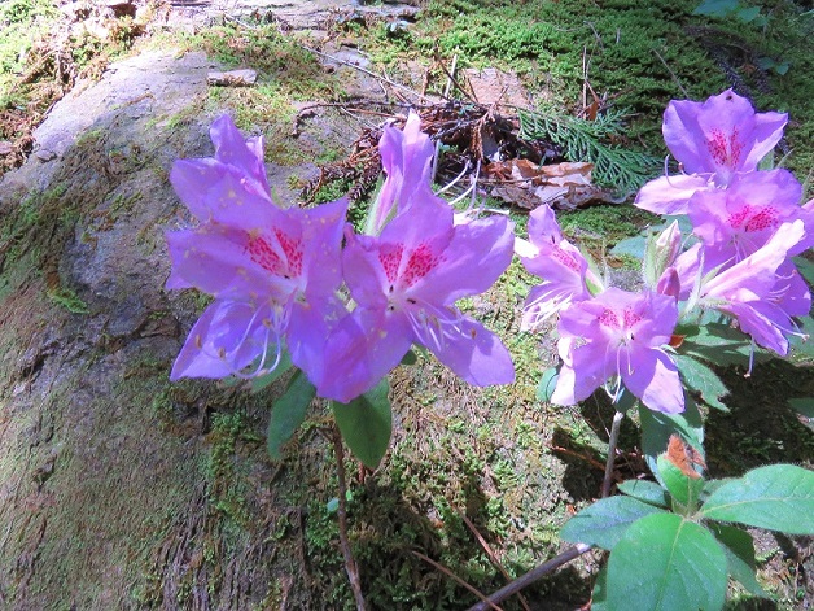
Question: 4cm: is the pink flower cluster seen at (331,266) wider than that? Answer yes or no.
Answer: yes

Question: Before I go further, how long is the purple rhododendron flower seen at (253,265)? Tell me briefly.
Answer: 7.2cm, roughly.

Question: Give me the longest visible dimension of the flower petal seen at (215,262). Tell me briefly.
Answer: Probably 3.4cm.

